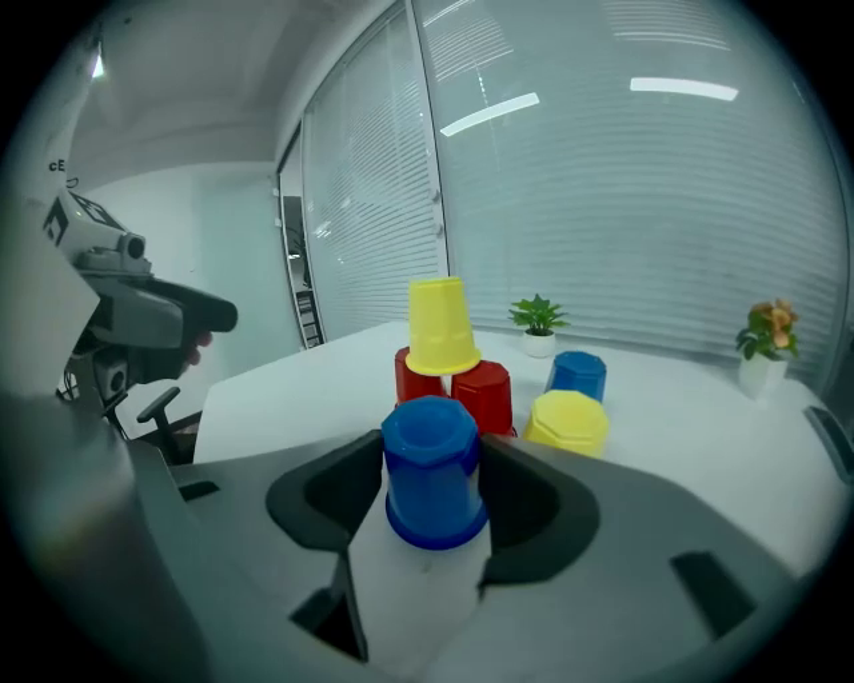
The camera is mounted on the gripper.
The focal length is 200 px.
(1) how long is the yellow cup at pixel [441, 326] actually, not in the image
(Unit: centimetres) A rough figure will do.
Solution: about 8 centimetres
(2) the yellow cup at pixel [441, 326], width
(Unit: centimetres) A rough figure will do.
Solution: about 5 centimetres
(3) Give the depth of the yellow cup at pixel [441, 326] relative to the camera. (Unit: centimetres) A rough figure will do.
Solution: about 16 centimetres
